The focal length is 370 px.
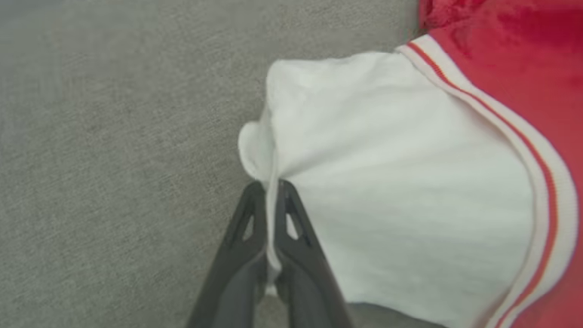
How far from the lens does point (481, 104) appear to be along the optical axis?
15.3 cm

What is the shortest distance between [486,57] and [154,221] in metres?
0.170

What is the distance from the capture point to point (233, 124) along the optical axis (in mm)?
183

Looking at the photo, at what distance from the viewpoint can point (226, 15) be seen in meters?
0.212

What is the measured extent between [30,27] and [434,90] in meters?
0.225

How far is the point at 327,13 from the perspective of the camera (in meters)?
0.217

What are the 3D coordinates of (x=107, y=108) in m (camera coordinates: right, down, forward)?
(-0.095, -0.029, 0.182)

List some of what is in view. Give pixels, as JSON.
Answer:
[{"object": "white cloth", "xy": [398, 180]}]

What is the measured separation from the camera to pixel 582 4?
17.4 cm

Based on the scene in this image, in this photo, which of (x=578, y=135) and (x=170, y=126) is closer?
(x=578, y=135)

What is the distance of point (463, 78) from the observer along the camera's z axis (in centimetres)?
16.5

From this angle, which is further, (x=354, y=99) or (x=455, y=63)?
(x=455, y=63)

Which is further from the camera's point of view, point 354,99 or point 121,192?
point 121,192

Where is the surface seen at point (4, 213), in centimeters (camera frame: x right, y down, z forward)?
(-13.5, 2.3, 15.8)

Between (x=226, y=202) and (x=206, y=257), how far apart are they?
0.026 m

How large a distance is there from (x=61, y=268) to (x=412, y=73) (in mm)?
174

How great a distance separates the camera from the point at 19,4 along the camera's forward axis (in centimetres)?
42.5

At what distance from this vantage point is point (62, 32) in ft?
0.664
